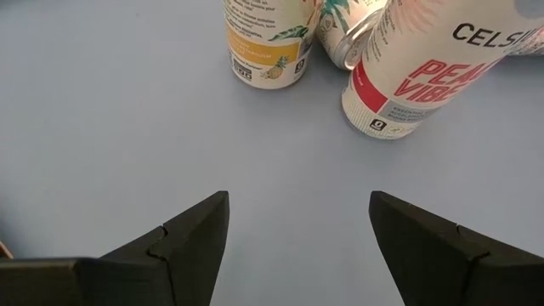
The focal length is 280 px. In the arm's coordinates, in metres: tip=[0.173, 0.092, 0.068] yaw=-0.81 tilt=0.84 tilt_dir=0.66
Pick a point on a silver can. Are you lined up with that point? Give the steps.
Silver can: at (350, 16)
Going straight down, the gripper lands at: (279, 237)
Error right in the image ≈ 0.037 m
Error up in the image ≈ 0.120 m
Image right, in the arm's axes = (cos(yaw), sin(yaw)) = (cos(-0.81), sin(-0.81)) = (0.689, -0.724)
Image up, in the arm's axes = (-sin(yaw), cos(yaw)) = (0.724, 0.689)
Move = error right × image right + error up × image up = 0.037 × (0.689, -0.724) + 0.120 × (0.724, 0.689) = (0.112, 0.056) m
New position = tip + move = (0.173, 0.092) + (0.112, 0.056) = (0.285, 0.148) m
Length of the move = √(0.112² + 0.056²) = 0.125 m
Lined up (within 0.02 m)? 0.125 ≥ 0.02, so no
